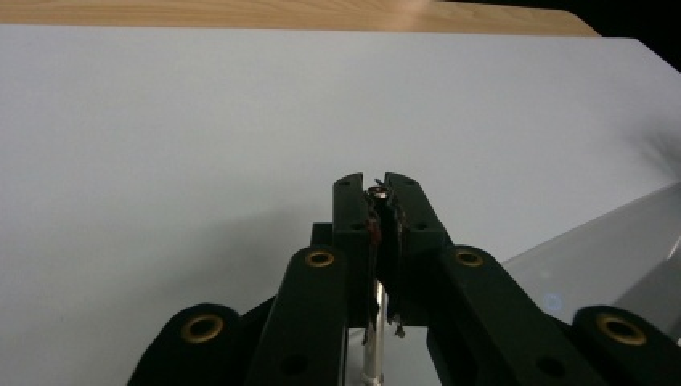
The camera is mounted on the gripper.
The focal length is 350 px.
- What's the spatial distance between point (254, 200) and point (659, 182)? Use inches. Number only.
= 12
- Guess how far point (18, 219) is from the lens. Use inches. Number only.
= 5
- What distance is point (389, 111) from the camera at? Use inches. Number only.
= 8
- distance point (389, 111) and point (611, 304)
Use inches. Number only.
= 6
